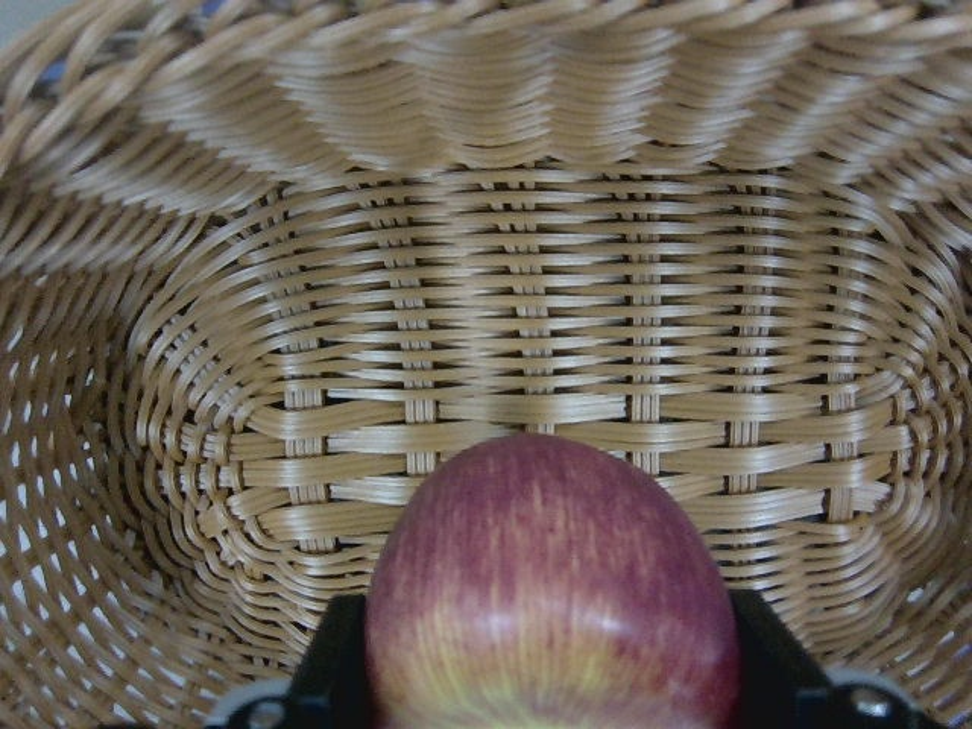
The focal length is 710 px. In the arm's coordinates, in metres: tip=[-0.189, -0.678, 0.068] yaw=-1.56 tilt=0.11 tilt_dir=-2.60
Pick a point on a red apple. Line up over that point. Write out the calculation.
Red apple: pixel (549, 593)
Going straight down, the gripper lands at: (518, 517)
Error right in the picture ≈ -0.003 m
Error up in the picture ≈ 0.027 m, after correcting for the viewing angle (in raw pixels, the point is below the landing spot)
Picture right, in the arm's axes = (cos(yaw), sin(yaw)) = (cos(-1.56), sin(-1.56)) = (0.011, -1.000)
Picture up, in the arm's axes = (-sin(yaw), cos(yaw)) = (1.000, 0.011)
Move = error right × picture right + error up × picture up = -0.003 × (0.011, -1.000) + 0.027 × (1.000, 0.011) = (0.027, 0.003) m
Goal = tip + move = (-0.189, -0.678) + (0.027, 0.003) = (-0.162, -0.675) m
Distance to move = √(0.027² + 0.003²) = 0.027 m
Lined up already (within 0.02 m)? 0.027 ≥ 0.02, so no
